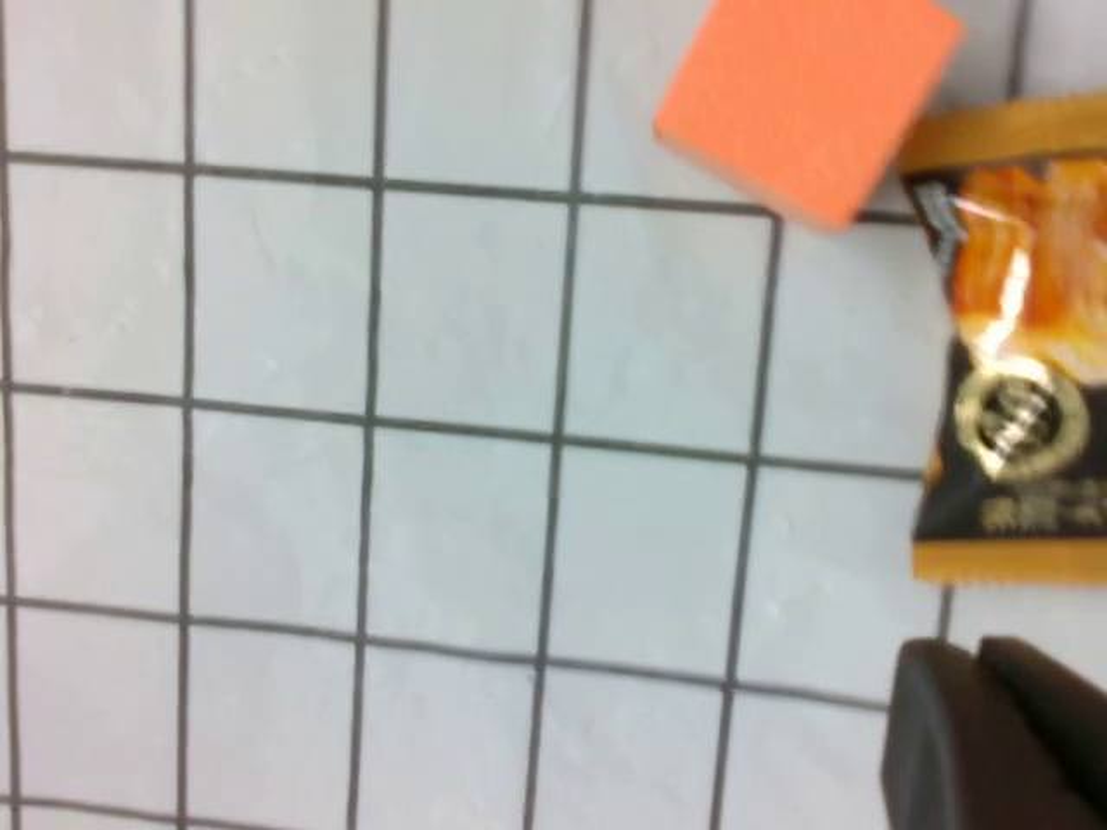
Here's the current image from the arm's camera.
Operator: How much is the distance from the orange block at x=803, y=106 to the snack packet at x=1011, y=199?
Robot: 48 millimeters
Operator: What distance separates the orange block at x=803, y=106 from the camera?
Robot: 171 millimeters
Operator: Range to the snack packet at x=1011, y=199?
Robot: 191 millimeters
